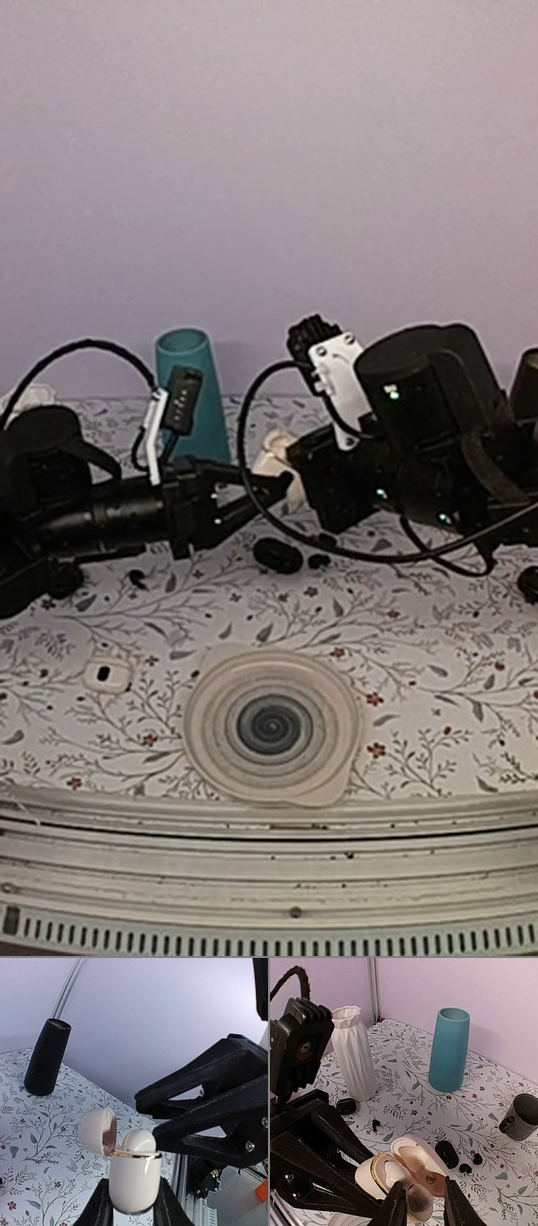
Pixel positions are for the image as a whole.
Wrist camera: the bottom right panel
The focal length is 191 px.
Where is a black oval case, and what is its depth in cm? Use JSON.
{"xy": [446, 1153], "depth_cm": 38.5}
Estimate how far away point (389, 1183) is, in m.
0.093
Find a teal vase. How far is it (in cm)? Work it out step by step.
Position in the image: (448, 1050)
Edge pixels: (432, 1047), (467, 1052)
Size in pixels = √((467 - 432)² + (1052 - 1047)²) = 35 px
Actual size ≈ 8.4 cm
Depth = focal length · actual size / size in pixels = 191 · 8.4 / 35 = 45.8 cm
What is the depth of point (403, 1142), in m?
0.108
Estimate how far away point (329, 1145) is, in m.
0.134
